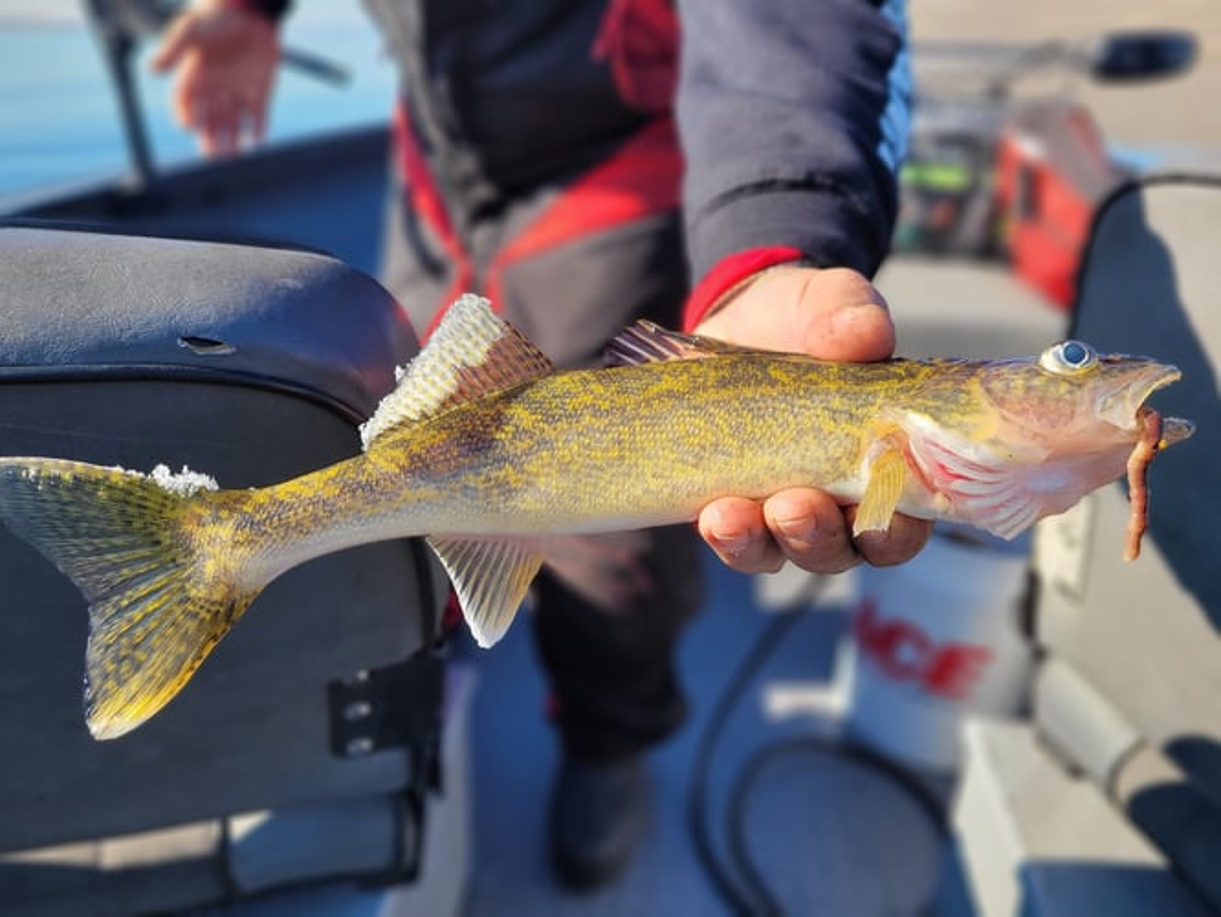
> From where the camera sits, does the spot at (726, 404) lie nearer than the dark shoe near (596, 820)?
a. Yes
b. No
a. Yes
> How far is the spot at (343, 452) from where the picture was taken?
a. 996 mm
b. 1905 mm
a. 996 mm
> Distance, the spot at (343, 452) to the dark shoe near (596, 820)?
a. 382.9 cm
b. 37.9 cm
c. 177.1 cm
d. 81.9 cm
d. 81.9 cm
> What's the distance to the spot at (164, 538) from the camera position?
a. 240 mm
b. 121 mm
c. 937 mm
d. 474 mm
c. 937 mm
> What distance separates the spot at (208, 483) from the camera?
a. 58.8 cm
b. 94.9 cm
b. 94.9 cm
